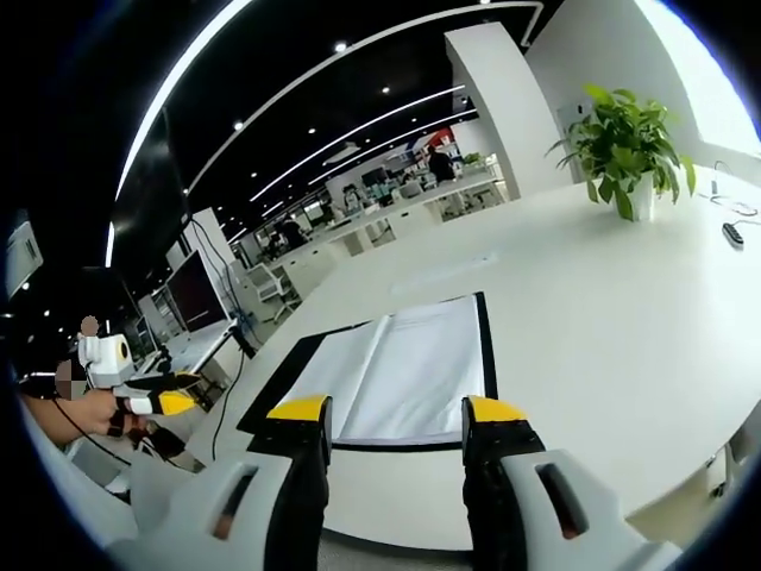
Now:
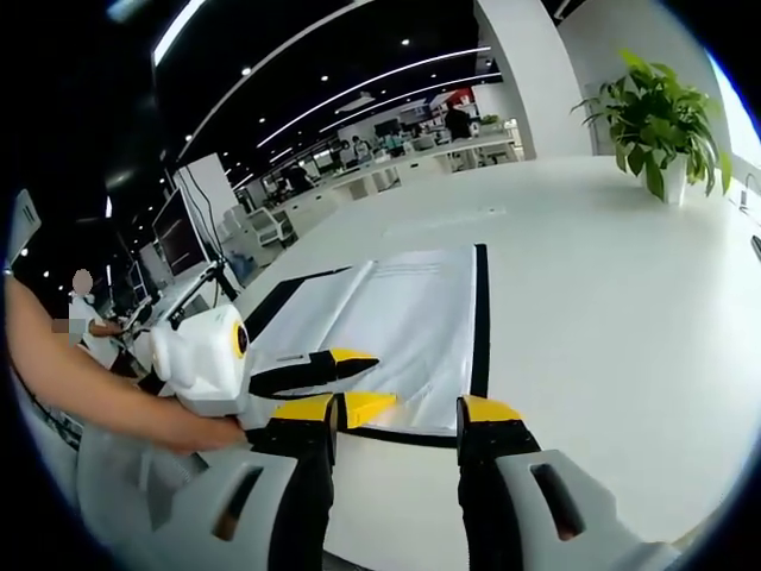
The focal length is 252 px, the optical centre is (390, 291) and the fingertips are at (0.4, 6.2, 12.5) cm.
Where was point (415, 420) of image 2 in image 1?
[434, 432]
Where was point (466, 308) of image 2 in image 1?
[474, 347]
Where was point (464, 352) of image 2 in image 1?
[475, 381]
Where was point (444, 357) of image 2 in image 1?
[459, 386]
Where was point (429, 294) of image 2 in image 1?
[442, 340]
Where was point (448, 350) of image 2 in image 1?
[463, 381]
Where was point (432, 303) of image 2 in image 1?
[445, 347]
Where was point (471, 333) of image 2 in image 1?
[480, 366]
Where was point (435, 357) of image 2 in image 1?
[453, 387]
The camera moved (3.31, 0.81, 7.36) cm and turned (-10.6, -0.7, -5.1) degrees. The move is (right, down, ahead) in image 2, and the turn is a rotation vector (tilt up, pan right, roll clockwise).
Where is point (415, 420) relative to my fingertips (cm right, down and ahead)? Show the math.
In image 1: (434, 432)
Lens distortion: too large to triangulate
Depth by eye ≈ 18.1 cm
Right of the camera ≈ 2.0 cm
Down from the camera ≈ 10.3 cm
From the fingertips = (right, down, depth) − fingertips = (2.0, 10.3, 18.1) − (0.4, 6.2, 12.5) = (1.6, 4.1, 5.6) cm
If I closed now, would that point be between the fingertips? no
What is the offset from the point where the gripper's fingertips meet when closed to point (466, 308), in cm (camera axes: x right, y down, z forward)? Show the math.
In image 1: (474, 347)
Lens distortion: small
With the camera's turn undone = (474, 347) rotated by (10.6, 0.7, 5.1) degrees = (472, 307)
Parallax in x = 472 − 466 = 6 px, too small to triangulate
Depth by eye ≈ 26.9 cm
Right of the camera ≈ 8.4 cm
Down from the camera ≈ 1.9 cm
From the fingertips = (right, down, depth) − fingertips = (8.4, 1.9, 26.9) − (0.4, 6.2, 12.5) = (8.0, -4.3, 14.4) cm
If I closed now, would that point be between the fingertips? no
